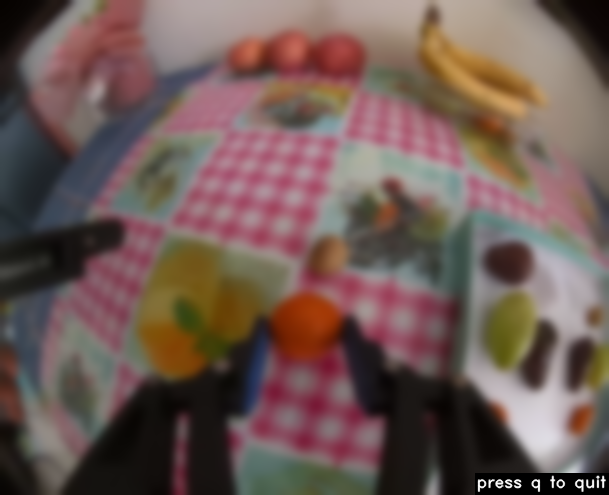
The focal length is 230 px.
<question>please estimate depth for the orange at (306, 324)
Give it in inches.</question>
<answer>4.2 inches</answer>
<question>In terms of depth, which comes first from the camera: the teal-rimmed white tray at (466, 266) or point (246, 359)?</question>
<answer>Point (246, 359)</answer>
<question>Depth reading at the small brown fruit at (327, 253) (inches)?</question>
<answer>5.3 inches</answer>
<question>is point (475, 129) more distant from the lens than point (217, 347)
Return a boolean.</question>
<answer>True</answer>
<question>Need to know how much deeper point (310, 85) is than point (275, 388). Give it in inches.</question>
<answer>4.5 inches</answer>
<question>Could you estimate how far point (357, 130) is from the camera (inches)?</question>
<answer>7.6 inches</answer>
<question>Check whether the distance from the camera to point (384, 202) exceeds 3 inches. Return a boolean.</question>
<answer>True</answer>
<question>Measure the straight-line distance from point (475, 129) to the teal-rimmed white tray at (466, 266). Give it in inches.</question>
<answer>8.4 inches</answer>
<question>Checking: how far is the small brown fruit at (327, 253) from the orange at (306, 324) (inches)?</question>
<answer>1.8 inches</answer>
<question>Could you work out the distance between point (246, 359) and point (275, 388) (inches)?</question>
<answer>2.3 inches</answer>
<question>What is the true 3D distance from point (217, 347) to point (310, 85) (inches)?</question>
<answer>12.2 inches</answer>
